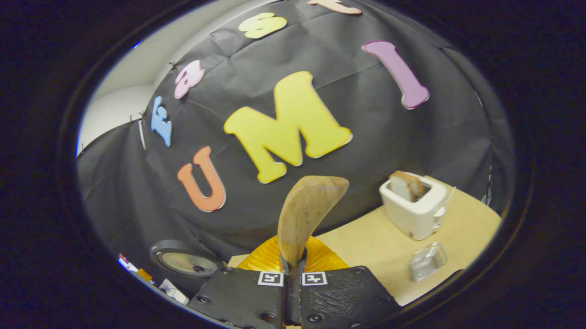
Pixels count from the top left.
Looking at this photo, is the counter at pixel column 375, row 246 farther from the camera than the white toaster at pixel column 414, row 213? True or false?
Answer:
true
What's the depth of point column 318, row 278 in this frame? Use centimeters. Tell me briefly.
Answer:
The camera is separated from point column 318, row 278 by 6.3 centimeters.
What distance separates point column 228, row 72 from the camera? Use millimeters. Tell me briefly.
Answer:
Seen from the camera, point column 228, row 72 lies at a depth of 407 millimeters.
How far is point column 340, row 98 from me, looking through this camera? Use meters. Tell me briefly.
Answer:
Relative to the camera, point column 340, row 98 sits at a depth of 0.366 meters.
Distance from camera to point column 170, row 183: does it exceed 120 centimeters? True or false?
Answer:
false
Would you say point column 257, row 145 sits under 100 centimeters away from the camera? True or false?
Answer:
true
